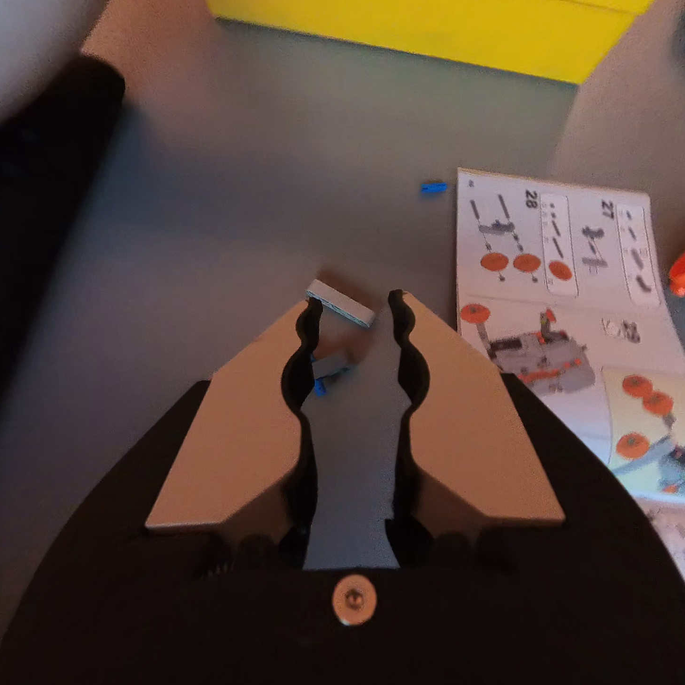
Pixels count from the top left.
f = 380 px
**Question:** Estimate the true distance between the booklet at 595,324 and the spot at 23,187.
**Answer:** 30.5 cm

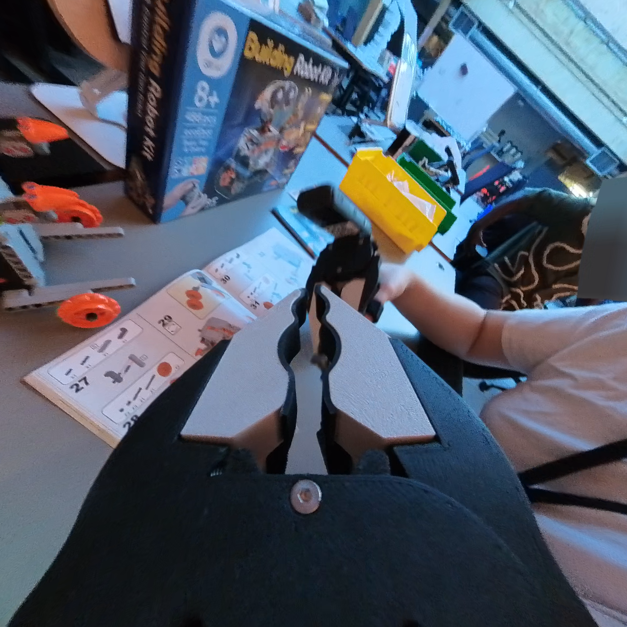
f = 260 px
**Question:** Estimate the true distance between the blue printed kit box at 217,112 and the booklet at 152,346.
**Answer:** 25.1 cm

